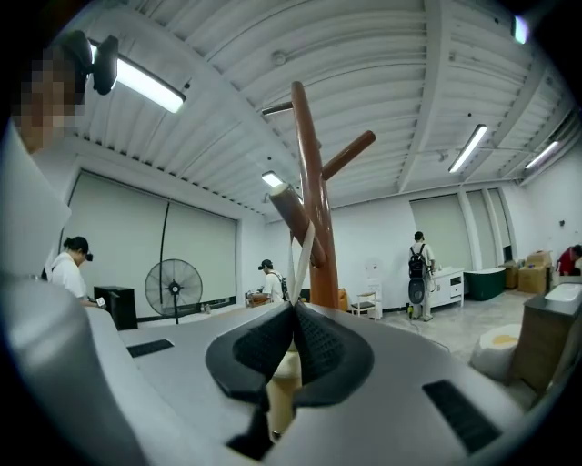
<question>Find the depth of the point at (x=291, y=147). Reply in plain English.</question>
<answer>The point at (x=291, y=147) has a depth from the camera of 236.5 cm.</answer>
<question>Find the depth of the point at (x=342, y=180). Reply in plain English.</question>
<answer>The point at (x=342, y=180) has a depth from the camera of 350.1 cm.</answer>
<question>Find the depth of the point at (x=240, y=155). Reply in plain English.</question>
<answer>The point at (x=240, y=155) has a depth from the camera of 240.2 cm.</answer>
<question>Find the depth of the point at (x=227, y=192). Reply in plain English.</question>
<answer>The point at (x=227, y=192) has a depth from the camera of 369.9 cm.</answer>
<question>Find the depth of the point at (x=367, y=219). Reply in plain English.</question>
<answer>The point at (x=367, y=219) has a depth from the camera of 402.4 cm.</answer>
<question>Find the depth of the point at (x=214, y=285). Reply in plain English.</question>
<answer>The point at (x=214, y=285) has a depth from the camera of 376.0 cm.</answer>
